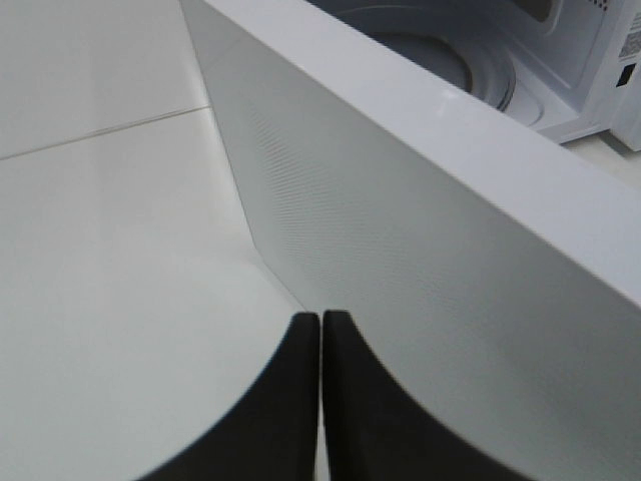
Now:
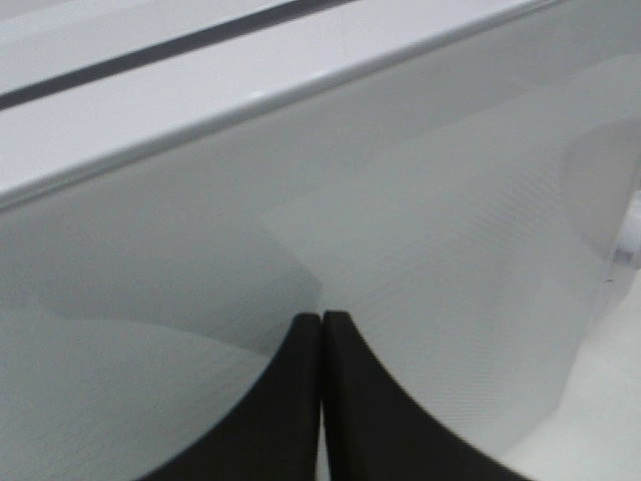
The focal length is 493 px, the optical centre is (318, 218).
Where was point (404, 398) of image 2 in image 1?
on the gripper
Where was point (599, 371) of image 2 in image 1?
out of view
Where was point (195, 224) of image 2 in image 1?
out of view
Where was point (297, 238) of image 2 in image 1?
out of view
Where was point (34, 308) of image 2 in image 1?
out of view
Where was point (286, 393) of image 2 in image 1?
on the gripper
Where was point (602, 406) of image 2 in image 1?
out of view
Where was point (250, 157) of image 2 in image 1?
out of view
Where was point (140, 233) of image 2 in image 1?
out of view
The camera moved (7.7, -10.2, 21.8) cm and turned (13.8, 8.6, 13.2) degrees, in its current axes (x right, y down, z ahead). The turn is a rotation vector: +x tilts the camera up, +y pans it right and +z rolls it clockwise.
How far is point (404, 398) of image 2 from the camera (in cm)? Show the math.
In image 1: it moves with the camera, so can't triangulate
Depth: about 8.0 cm
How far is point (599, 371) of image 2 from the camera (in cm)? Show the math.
In image 1: out of view, so can't triangulate
Depth: about 30.7 cm
